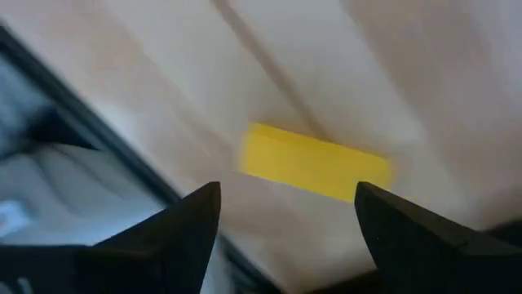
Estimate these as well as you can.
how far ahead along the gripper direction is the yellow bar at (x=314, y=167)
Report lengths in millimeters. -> Roughly 36 millimetres
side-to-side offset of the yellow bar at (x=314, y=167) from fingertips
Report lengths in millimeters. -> 17 millimetres right
